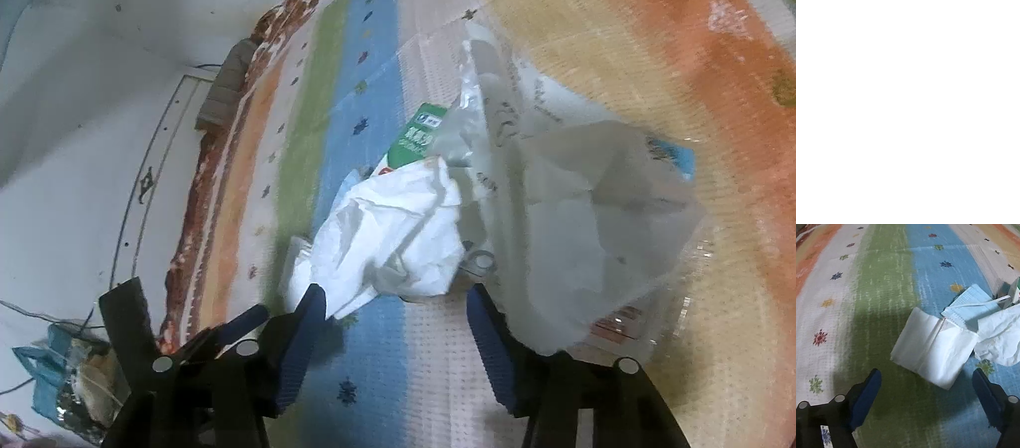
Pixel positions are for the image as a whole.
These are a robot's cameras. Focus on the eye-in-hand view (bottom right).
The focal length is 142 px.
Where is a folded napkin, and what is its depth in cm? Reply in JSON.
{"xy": [936, 348], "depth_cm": 13.3}
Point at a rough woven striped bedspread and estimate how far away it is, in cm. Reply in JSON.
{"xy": [883, 311], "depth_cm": 16.6}
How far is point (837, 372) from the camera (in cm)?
12.8
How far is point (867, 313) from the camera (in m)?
0.164
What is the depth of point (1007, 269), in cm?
23.0
